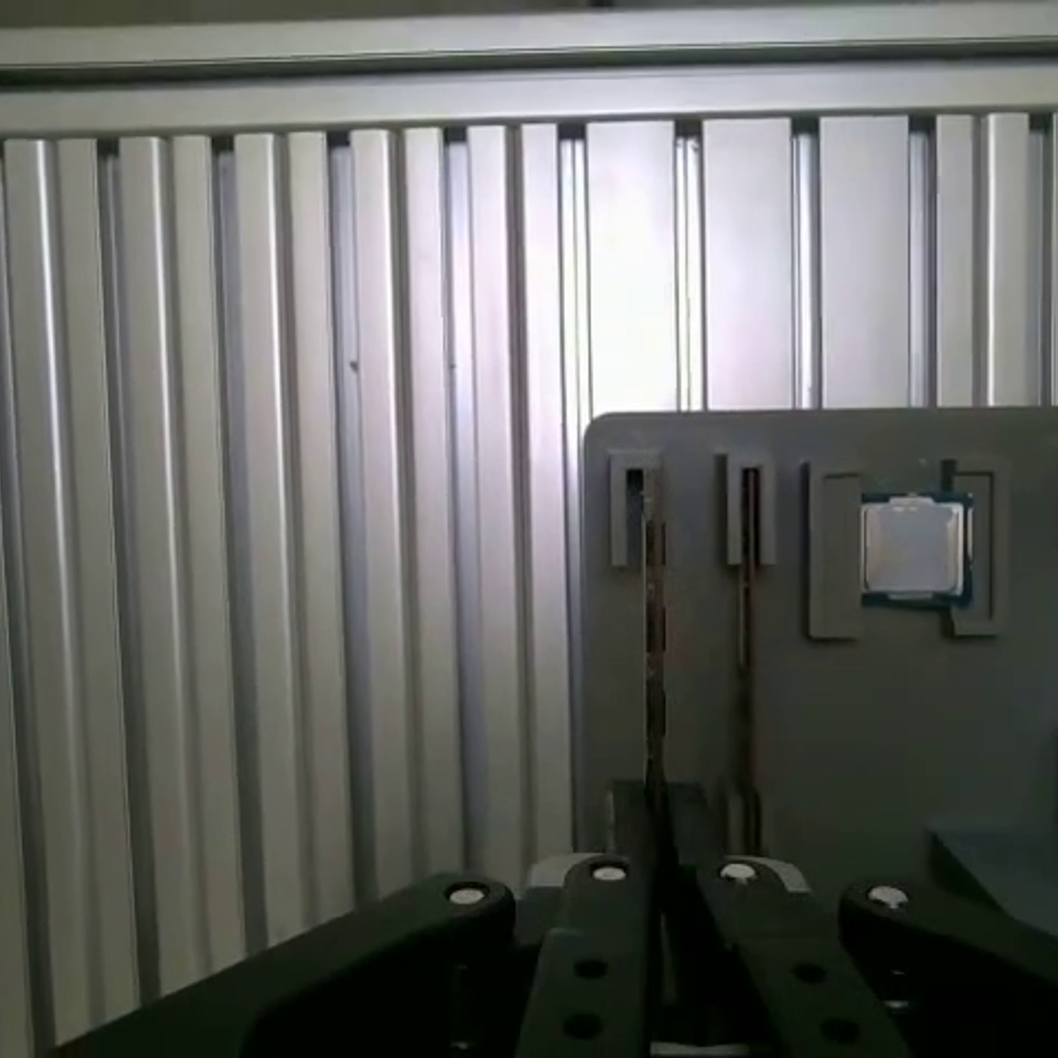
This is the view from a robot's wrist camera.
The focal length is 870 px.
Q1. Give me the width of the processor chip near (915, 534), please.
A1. 3.4cm

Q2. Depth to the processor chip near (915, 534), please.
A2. 28.0cm

